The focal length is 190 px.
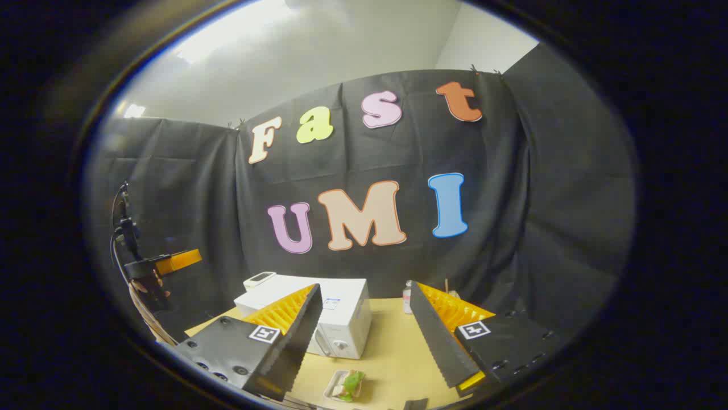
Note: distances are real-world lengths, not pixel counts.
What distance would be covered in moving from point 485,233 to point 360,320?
2.091ft

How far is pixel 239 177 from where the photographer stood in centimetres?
98.6

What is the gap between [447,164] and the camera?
68.8 cm

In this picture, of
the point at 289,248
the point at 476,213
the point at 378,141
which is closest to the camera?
the point at 476,213

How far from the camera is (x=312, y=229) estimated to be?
854 mm

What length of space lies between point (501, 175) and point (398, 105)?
0.59 metres

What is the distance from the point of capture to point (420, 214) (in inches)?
28.92

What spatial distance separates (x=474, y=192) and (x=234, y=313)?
51.58 inches

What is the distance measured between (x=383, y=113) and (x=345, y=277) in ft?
2.99

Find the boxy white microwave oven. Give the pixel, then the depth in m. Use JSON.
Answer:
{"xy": [341, 319], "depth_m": 0.387}

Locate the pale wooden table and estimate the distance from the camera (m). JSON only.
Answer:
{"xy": [392, 341], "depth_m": 0.491}

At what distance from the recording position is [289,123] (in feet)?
2.88

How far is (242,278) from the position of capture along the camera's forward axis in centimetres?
96.3

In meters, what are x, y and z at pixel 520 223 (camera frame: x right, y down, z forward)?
(0.723, 0.073, 0.631)

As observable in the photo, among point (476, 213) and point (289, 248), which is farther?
point (289, 248)

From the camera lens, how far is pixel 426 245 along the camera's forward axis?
743mm

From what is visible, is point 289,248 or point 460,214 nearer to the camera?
point 460,214

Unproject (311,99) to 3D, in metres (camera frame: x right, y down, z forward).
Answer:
(-0.310, -0.720, 0.843)

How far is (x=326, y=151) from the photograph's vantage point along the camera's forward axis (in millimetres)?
821
